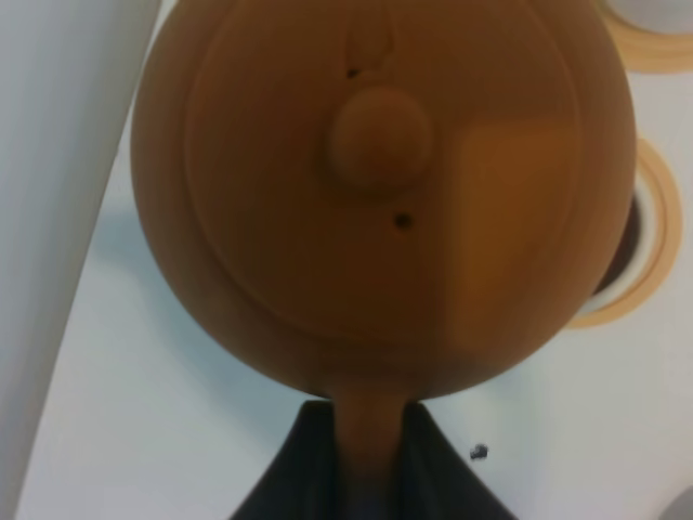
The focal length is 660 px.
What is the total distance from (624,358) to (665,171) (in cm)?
6.6

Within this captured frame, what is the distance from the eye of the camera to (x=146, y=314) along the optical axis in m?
0.307

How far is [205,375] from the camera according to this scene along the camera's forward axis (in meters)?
0.297

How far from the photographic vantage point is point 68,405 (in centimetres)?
32.3

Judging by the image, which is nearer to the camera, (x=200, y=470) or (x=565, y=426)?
(x=565, y=426)

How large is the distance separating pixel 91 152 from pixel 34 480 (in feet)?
0.545

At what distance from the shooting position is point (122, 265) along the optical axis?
1.020 ft

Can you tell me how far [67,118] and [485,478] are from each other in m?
0.243

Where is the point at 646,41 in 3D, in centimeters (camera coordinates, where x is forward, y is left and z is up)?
(22.4, -10.1, 7.2)

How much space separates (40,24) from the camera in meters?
0.295

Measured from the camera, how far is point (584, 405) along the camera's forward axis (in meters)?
0.240

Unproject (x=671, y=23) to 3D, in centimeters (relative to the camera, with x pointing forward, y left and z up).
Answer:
(21.5, -10.5, 7.5)

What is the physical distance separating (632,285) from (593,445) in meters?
0.059

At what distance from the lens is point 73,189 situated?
1.049 feet

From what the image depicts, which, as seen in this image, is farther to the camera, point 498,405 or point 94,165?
point 94,165

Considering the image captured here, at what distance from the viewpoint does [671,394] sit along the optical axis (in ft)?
0.751

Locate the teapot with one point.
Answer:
(380, 185)
